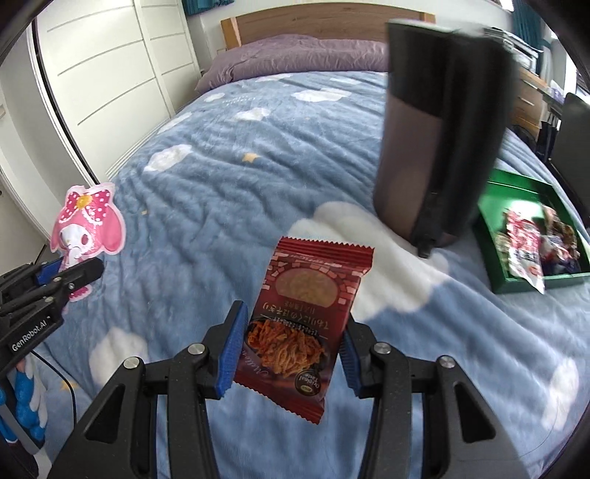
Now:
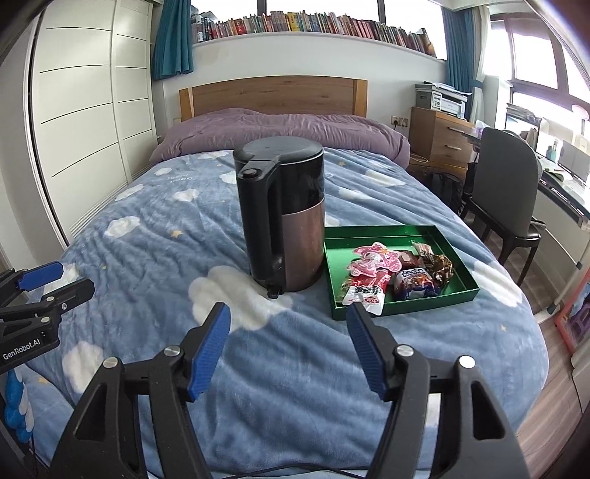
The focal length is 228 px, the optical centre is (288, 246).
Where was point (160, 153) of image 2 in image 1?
[208, 81]
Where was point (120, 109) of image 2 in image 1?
[153, 45]
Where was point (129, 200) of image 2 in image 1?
[175, 129]
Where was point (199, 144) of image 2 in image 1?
[254, 68]
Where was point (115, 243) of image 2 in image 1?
[158, 178]
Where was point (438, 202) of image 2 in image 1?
[536, 158]
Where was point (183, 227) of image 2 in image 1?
[259, 149]
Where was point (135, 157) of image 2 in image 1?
[177, 92]
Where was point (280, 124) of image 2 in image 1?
[348, 48]
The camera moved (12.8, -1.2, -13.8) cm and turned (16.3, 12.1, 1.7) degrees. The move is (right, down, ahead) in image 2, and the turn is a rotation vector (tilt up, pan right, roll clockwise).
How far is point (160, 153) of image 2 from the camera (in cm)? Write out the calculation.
Match in image 1: (208, 81)
Lens distortion: too large to triangulate
Depth by eye ≈ 118.0 cm
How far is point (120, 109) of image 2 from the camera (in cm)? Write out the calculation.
Match in image 1: (153, 45)
Lens distortion: too large to triangulate
Depth by eye ≈ 103.7 cm
